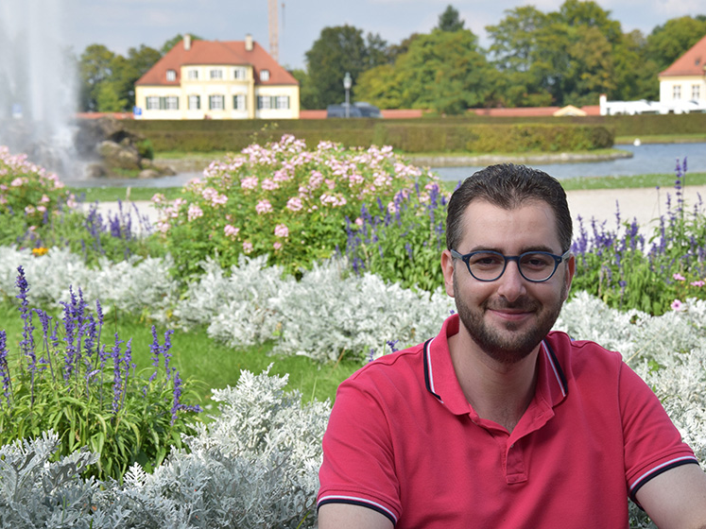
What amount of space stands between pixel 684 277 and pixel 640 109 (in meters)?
62.5

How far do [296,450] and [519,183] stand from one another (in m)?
1.50

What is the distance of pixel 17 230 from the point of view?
8352 millimetres

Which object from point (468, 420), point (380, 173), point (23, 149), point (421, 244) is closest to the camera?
point (468, 420)

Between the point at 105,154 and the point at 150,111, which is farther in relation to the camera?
the point at 150,111

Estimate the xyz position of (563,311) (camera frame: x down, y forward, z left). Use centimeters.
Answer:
(26, 471, -117)

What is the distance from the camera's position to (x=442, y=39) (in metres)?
61.9

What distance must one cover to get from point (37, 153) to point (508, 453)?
80.8ft

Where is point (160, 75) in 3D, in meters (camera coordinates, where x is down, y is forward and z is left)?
(-14.06, 64.00, 14.28)

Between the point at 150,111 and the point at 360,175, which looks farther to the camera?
the point at 150,111

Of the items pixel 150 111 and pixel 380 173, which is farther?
pixel 150 111

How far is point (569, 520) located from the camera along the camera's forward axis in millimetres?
1716

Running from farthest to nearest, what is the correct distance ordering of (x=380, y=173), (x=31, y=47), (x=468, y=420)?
(x=31, y=47)
(x=380, y=173)
(x=468, y=420)

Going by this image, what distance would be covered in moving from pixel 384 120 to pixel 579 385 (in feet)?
133

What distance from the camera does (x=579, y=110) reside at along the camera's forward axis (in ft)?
210

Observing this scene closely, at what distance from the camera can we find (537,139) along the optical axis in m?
31.3

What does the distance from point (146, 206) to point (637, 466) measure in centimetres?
1265

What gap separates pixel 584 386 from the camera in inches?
72.9

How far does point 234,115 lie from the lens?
2470 inches

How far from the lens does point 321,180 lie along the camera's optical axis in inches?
269

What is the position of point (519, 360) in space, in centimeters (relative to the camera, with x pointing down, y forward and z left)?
(20, 173, -34)

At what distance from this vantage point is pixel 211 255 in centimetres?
680

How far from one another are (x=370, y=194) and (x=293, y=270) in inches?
37.7
